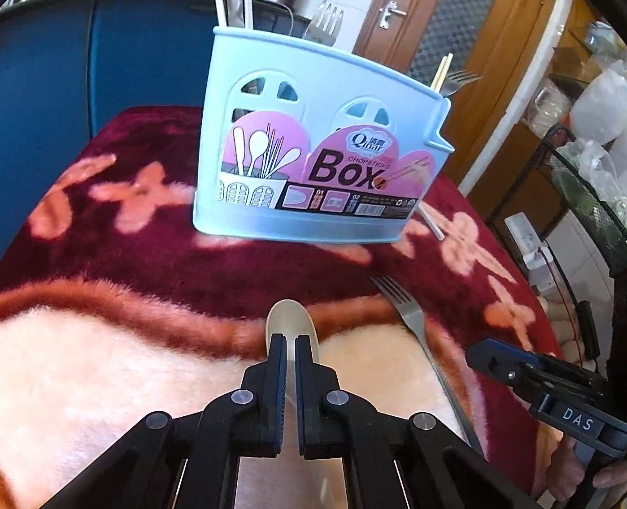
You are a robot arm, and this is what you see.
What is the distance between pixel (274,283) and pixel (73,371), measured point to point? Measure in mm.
130 mm
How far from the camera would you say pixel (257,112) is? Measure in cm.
13.5 cm
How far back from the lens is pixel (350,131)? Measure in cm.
15.5 cm
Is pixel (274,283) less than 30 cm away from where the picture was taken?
Yes
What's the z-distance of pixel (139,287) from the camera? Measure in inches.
5.3 in
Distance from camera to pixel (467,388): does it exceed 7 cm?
Yes
